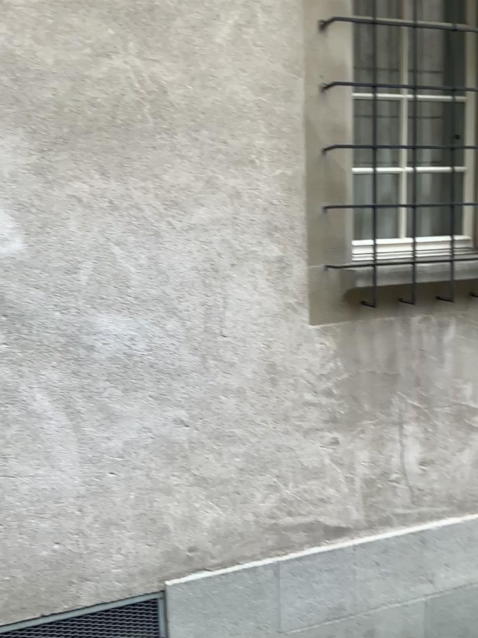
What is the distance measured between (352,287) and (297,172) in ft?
1.42

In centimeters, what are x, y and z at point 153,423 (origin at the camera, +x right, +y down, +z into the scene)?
(-27, 33, 219)

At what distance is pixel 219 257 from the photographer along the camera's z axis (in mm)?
2183

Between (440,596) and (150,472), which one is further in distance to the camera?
(440,596)

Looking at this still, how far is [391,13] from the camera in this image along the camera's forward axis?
254cm

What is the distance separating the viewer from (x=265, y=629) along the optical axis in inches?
94.6

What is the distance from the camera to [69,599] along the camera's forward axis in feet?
7.11

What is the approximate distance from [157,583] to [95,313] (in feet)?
2.99

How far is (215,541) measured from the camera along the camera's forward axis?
232cm

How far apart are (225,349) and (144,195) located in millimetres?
546

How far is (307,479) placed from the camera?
2.40m

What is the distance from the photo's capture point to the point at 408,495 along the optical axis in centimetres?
258

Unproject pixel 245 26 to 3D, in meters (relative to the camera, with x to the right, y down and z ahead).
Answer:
(0.02, -0.90, 2.12)

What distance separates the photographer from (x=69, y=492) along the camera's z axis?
83.6 inches

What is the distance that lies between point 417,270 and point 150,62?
1.11 meters

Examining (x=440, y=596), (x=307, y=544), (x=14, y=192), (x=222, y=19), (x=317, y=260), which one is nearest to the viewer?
(x=14, y=192)

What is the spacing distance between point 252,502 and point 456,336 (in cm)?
95

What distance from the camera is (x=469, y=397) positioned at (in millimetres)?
2580

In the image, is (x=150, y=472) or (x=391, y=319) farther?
(x=391, y=319)

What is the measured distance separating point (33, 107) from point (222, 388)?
1010 mm

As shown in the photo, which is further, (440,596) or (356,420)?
(440,596)

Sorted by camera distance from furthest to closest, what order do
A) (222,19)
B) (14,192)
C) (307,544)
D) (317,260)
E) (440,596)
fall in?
(440,596) → (307,544) → (317,260) → (222,19) → (14,192)

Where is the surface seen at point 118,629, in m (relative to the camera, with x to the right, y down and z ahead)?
(-0.39, 1.00, 2.26)
